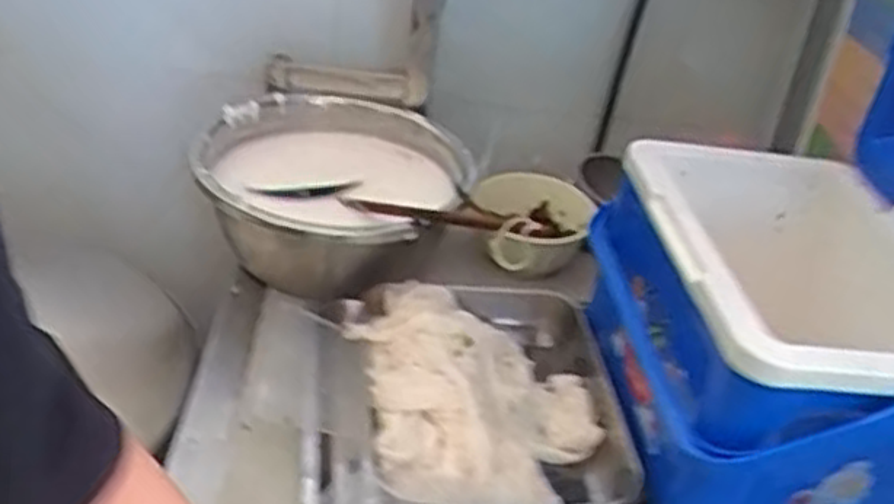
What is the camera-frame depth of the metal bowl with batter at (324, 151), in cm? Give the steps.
Edges: (210, 126), (434, 250)
True size across the view ≈ 25.6 cm
Size in the image = √((434 − 210)² + (250 − 126)²) = 256 px
Focal length ≈ 920 px
Distance = focal length × true size / size in the image = 920 × 25.6 / 256 = 92.0 cm
